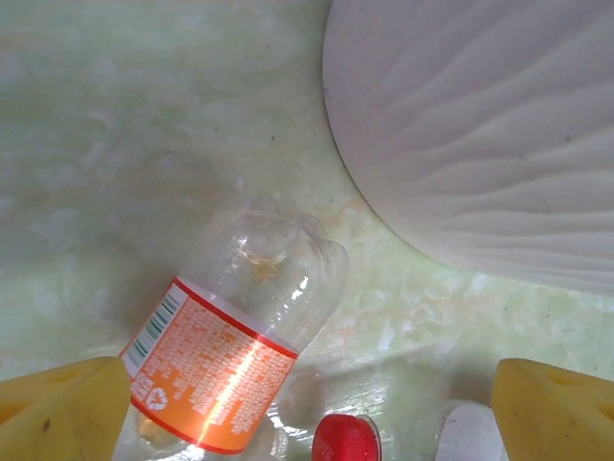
### Find the counter. Give the pixel, then the depth in centimeters.
x=99, y=133, 18 centimetres

### Report the depth value at the orange-label bottle located at x=217, y=367. Give it in centimeters.
About 14 centimetres

